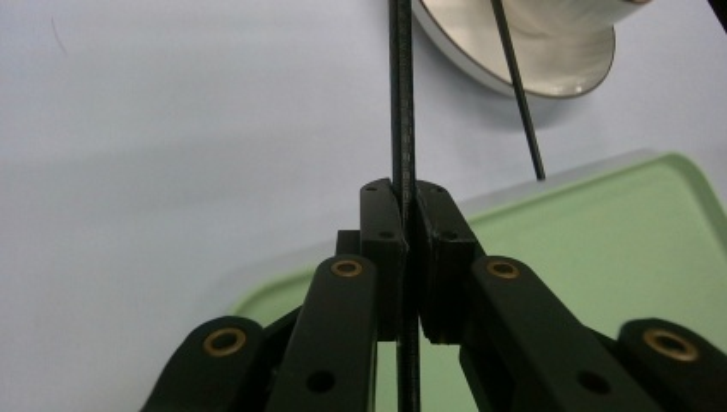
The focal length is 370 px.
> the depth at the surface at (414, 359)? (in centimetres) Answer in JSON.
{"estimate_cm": 9.0}
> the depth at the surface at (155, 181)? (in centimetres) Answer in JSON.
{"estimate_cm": 16.6}
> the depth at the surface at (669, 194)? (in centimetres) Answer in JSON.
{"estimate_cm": 29.0}
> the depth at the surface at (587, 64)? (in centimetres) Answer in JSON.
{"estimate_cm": 26.3}
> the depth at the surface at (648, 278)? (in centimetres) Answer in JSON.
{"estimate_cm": 25.5}
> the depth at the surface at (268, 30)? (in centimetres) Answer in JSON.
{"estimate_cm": 21.0}
